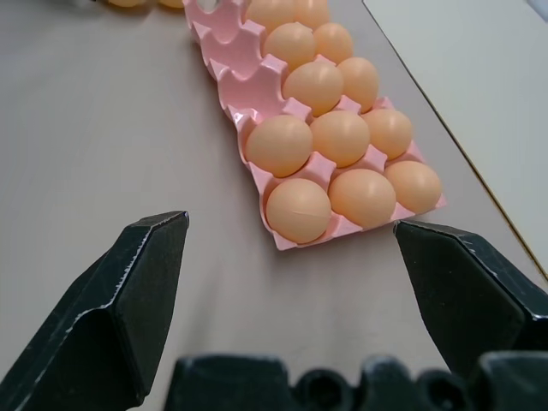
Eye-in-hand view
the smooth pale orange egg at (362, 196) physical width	41mm
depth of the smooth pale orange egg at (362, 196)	206mm
